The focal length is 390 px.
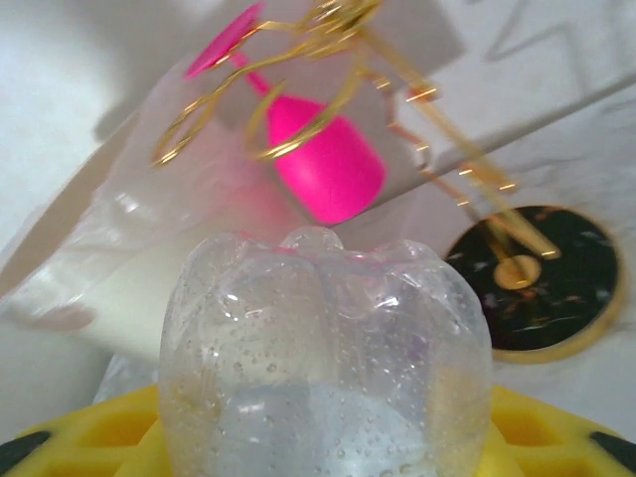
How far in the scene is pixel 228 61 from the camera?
1.068 feet

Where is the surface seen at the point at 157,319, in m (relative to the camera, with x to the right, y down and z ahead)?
(-0.128, 0.062, 0.311)

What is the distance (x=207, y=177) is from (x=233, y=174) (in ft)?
0.076

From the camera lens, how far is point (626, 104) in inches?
15.78

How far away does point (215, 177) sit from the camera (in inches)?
11.35

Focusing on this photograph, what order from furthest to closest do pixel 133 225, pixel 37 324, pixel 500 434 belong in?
1. pixel 37 324
2. pixel 133 225
3. pixel 500 434

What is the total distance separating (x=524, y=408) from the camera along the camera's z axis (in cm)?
6.9

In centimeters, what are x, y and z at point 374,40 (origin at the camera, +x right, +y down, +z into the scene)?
(5.9, -21.0, 40.6)

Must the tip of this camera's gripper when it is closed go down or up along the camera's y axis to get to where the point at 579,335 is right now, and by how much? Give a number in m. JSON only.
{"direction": "down", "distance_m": 0.034}

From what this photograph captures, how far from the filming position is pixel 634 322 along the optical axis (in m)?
0.290

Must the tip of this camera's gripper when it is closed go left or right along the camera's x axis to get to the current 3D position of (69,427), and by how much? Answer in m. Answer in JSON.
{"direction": "left", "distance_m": 0.041}

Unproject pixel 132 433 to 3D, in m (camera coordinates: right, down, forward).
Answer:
(-0.031, 0.032, 0.064)

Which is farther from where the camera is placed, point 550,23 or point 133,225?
point 550,23

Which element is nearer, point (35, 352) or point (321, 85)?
point (321, 85)

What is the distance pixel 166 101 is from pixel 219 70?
6.1 centimetres

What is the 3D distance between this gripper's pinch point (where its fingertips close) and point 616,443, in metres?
0.057

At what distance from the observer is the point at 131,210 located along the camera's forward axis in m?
0.259

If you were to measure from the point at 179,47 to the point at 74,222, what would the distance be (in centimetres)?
23.3

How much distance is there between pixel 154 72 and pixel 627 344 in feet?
1.677

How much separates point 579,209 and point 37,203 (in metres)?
0.723

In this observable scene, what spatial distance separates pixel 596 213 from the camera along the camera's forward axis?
1.165ft

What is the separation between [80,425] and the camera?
63 mm

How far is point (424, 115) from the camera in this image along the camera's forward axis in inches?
18.49

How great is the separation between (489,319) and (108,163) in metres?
0.452

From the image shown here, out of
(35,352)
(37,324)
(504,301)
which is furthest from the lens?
(35,352)

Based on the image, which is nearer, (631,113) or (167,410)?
(167,410)

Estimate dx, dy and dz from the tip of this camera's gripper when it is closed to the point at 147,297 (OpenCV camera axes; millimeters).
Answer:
(-130, 6, 203)
